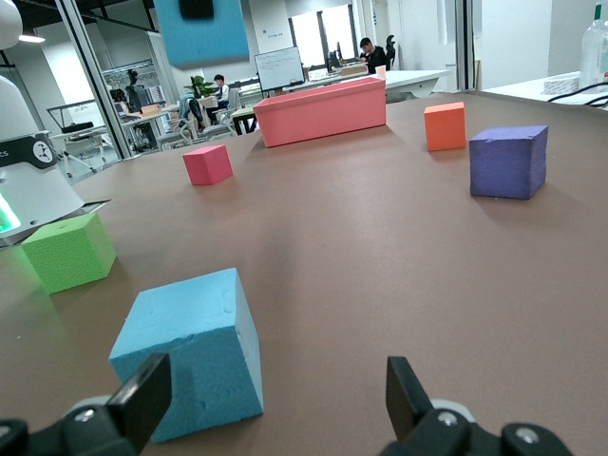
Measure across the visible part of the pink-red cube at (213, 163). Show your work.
True span: about 7.9 cm
Opposite edges: (188, 171), (228, 159)
Span in the image = sqrt((228 - 188)^2 + (171 - 159)^2) = 42 px
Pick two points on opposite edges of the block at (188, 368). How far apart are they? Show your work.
True span: about 8.1 cm
Opposite edges: (166, 285), (205, 428)
Span in the image = sqrt((205 - 166)^2 + (428 - 285)^2) = 148 px
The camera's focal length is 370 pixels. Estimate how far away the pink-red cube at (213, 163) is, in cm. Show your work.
Depth = focal length * true span / span in the image = 370 * 7.9 / 42 = 69.6 cm
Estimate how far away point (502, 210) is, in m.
0.36
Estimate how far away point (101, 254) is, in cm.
39.6
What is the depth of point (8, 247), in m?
0.57
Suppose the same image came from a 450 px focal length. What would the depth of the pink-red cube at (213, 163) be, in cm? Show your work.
Depth = focal length * true span / span in the image = 450 * 7.9 / 42 = 84.6 cm
